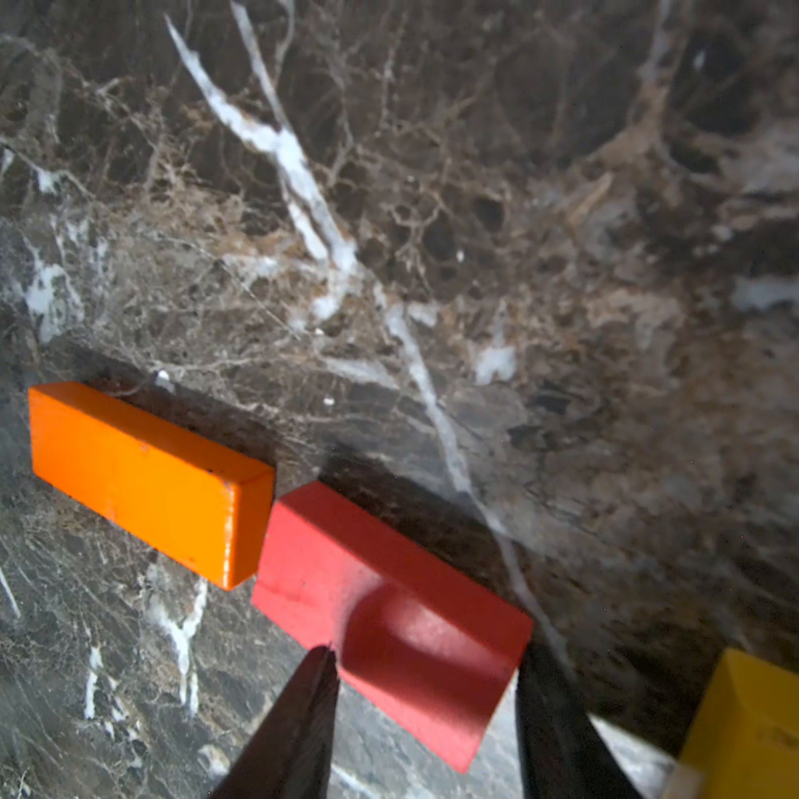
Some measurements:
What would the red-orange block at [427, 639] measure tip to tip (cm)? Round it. roughly 6 cm
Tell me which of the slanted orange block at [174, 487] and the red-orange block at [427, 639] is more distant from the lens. the slanted orange block
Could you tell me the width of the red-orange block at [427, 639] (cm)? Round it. roughly 3 cm
